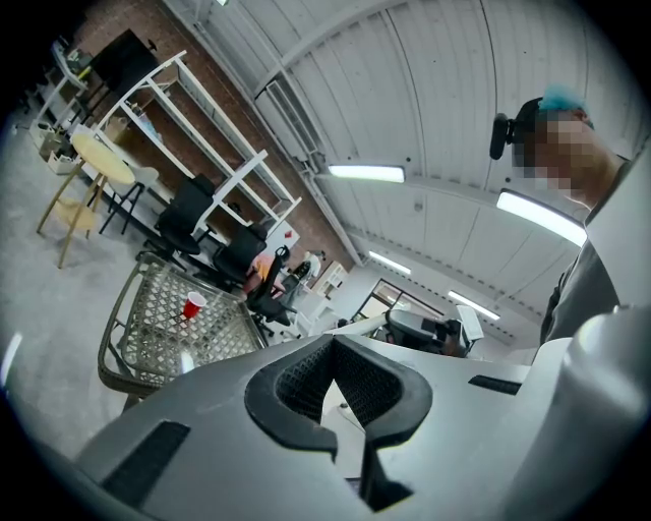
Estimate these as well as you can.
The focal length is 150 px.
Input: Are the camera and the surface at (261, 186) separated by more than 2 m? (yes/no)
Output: yes
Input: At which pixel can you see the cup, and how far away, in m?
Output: (192, 304), 0.44 m
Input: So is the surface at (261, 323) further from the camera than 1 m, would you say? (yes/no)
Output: yes
